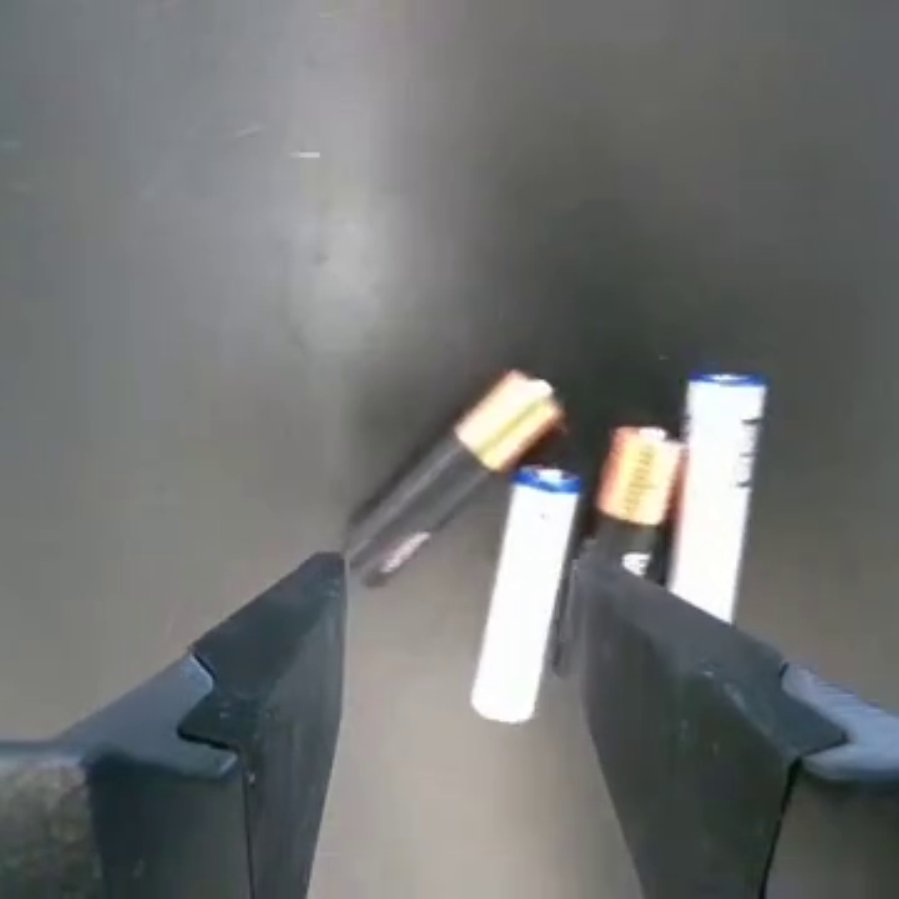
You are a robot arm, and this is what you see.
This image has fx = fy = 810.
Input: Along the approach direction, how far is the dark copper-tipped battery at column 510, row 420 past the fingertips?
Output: It's 0.022 metres.
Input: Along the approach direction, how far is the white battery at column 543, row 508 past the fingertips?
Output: It's 0.019 metres.
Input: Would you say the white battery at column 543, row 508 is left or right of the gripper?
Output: Hmm, right.
